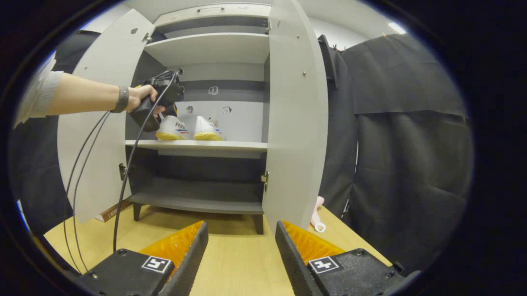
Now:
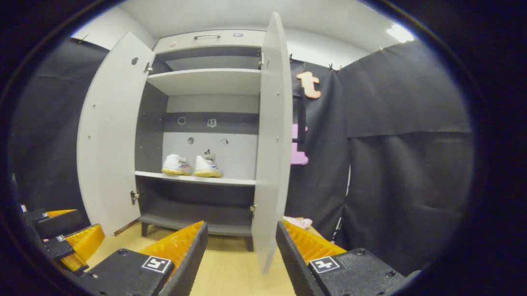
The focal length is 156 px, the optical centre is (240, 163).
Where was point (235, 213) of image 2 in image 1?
[242, 188]
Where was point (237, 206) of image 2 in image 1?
[244, 180]
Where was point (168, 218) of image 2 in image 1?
[165, 197]
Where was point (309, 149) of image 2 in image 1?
hidden
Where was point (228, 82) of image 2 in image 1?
[232, 48]
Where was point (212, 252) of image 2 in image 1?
[215, 236]
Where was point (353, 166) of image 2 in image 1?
[361, 144]
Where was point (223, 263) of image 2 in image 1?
[228, 249]
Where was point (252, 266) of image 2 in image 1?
[262, 252]
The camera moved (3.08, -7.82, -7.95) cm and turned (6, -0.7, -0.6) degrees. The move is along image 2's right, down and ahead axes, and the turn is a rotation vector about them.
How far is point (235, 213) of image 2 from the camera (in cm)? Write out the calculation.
Same point in image 1: (242, 188)
Lens distortion: too large to triangulate
Depth ≈ 64.5 cm
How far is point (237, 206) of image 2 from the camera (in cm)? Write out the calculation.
Same point in image 1: (244, 180)
Lens distortion: too large to triangulate
Depth ≈ 72.6 cm
